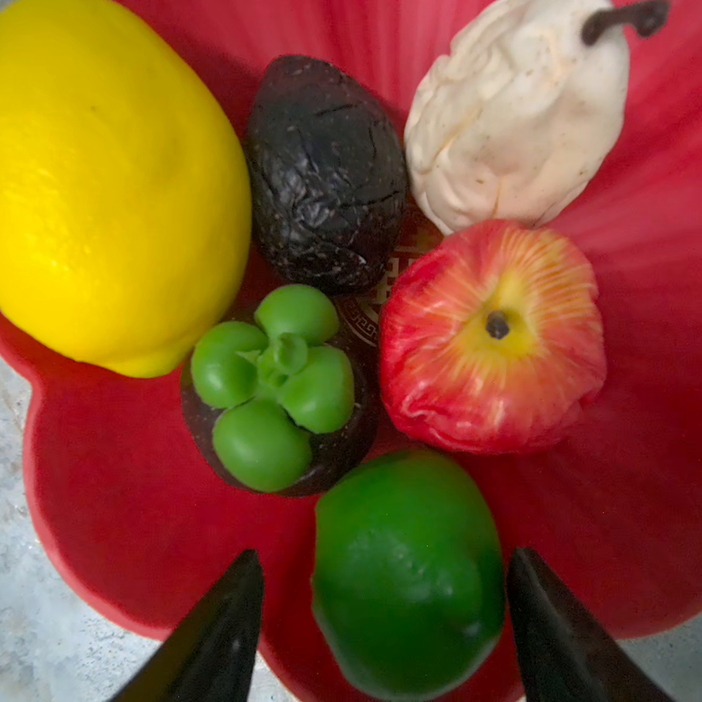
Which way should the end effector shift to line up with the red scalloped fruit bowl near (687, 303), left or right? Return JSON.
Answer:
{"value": "right"}
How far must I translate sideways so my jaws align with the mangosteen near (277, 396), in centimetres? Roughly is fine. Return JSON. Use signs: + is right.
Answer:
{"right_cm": -3}
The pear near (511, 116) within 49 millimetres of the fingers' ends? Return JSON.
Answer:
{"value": false}
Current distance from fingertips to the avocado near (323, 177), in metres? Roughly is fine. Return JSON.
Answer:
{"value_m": 0.10}
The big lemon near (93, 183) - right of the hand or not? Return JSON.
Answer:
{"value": false}
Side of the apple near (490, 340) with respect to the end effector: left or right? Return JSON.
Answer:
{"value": "right"}
